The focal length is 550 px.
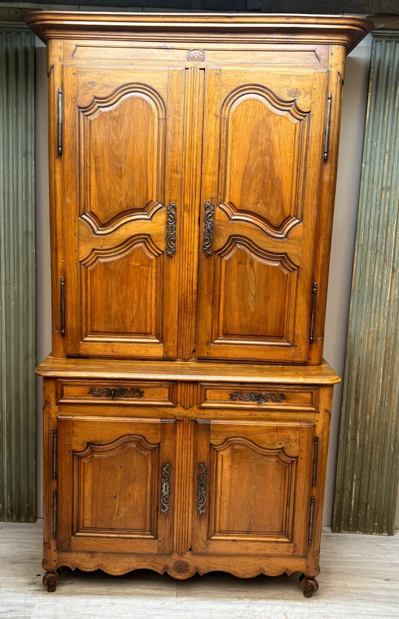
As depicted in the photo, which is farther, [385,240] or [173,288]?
[385,240]

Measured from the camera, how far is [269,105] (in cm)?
230

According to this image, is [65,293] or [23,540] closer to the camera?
[65,293]

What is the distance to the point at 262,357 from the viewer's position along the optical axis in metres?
2.46

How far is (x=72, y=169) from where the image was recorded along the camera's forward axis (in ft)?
7.70

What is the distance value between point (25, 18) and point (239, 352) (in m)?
1.66

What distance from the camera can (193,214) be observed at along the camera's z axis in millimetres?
2375

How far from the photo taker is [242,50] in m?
2.27

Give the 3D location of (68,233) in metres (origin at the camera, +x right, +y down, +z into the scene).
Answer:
(-0.56, -0.33, 2.39)

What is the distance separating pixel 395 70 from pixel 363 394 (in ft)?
5.50

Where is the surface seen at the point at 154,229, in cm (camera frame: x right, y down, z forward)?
(-19, -34, 239)

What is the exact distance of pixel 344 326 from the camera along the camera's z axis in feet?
9.89

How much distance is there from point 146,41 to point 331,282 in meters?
1.51

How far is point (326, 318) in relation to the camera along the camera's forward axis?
303 cm

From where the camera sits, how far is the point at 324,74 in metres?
2.27

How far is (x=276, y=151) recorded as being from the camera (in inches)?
91.7

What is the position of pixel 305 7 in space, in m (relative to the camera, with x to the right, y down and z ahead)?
(0.49, -1.39, 2.56)

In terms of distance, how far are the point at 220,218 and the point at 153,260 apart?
13.3 inches

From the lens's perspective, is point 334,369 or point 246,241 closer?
point 246,241

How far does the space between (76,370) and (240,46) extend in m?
1.50

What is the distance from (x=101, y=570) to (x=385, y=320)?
1900mm
